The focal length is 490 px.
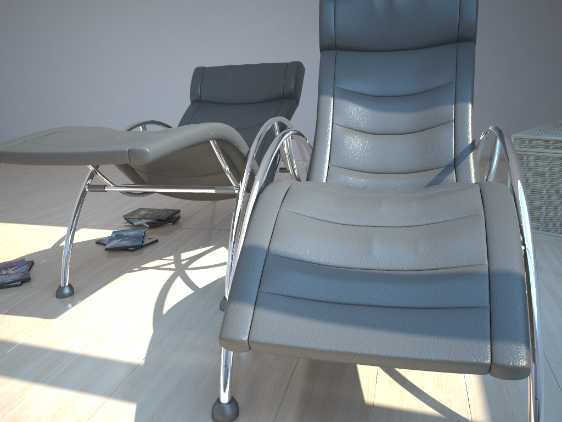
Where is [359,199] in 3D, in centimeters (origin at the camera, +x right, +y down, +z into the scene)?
(23, -3, 142)

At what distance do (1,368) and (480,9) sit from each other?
4.42 metres

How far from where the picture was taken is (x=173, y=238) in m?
2.79

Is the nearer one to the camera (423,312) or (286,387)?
(423,312)

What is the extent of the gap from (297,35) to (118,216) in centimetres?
256

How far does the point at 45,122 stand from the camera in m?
5.71

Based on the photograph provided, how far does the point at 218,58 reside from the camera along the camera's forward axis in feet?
16.4

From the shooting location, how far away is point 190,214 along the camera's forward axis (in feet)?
10.7

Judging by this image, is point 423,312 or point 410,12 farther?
point 410,12

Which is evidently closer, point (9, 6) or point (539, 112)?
point (539, 112)

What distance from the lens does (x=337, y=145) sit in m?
2.15

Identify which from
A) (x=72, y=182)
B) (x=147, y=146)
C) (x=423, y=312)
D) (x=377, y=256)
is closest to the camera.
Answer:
(x=423, y=312)

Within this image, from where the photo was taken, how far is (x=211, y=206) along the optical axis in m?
3.45

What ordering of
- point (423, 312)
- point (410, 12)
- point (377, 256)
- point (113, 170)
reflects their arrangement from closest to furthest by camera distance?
point (423, 312) → point (377, 256) → point (410, 12) → point (113, 170)

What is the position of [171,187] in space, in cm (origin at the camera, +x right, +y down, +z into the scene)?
(-48, -10, 211)

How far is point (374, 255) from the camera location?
1.20 m

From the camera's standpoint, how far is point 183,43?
198 inches

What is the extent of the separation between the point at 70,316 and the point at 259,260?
110cm

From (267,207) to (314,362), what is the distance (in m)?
0.53

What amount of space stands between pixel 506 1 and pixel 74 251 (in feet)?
13.1

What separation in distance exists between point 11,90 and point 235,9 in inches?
115

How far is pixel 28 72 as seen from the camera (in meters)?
5.59

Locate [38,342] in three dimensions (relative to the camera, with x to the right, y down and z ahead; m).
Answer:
(-0.87, 0.47, 1.74)
